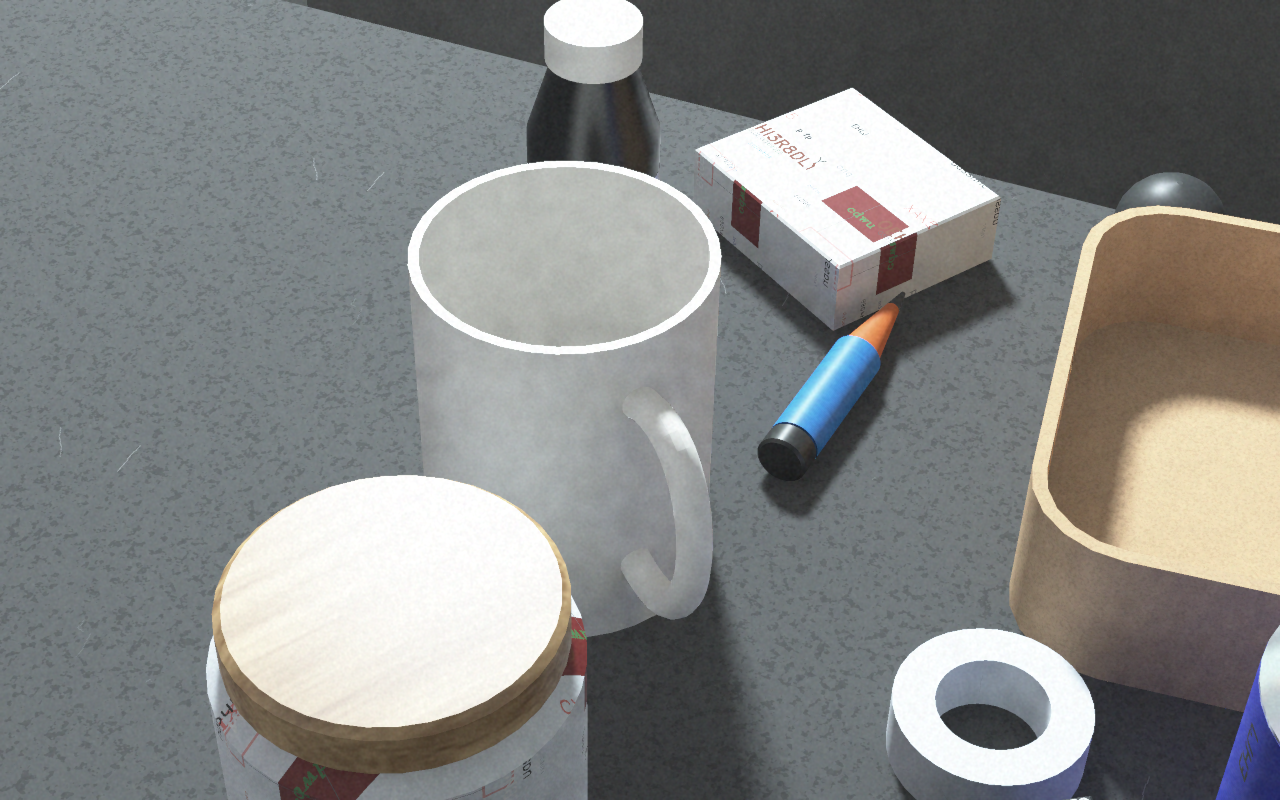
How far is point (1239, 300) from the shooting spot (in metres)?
0.710

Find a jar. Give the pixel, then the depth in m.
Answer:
(399, 651), 0.451 m

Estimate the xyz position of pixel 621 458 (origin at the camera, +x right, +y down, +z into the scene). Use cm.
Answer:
(-0.5, 1.6, 57.3)

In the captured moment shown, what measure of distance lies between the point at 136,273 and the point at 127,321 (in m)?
0.027

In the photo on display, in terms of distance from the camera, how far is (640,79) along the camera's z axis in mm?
642

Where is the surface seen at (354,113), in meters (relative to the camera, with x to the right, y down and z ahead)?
(-0.112, -0.112, 0.819)

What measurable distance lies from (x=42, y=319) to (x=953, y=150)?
610 mm

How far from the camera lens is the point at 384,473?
26.32 inches

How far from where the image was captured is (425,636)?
454 millimetres

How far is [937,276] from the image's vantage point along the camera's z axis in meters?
0.741

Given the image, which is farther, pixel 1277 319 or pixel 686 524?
pixel 1277 319

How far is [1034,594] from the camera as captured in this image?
60.8 cm

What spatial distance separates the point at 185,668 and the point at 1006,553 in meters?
0.251

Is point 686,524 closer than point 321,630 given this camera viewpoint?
No

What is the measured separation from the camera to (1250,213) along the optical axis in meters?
1.131

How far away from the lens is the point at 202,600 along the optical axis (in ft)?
2.056

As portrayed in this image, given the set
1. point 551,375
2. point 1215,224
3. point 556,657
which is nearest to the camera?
point 556,657

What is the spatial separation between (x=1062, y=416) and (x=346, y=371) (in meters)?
0.240
